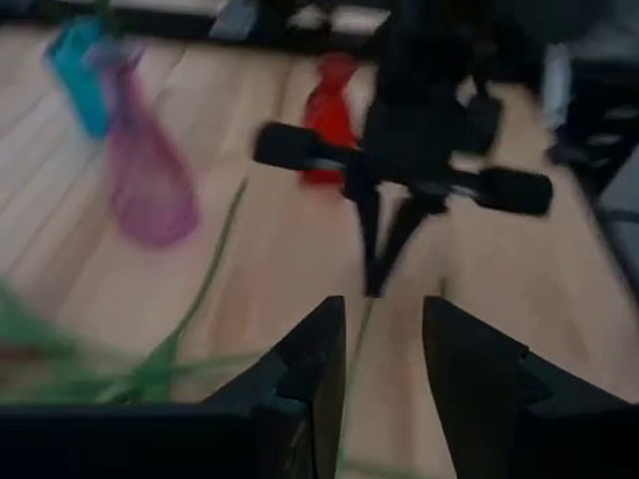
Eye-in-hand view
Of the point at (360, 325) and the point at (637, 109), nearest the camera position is the point at (360, 325).
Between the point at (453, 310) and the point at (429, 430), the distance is 0.212 metres.
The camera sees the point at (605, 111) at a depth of 0.602 metres.
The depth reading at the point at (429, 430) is 0.272 metres.
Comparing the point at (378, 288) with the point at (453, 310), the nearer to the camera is the point at (453, 310).
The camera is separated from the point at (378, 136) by 0.259 metres.
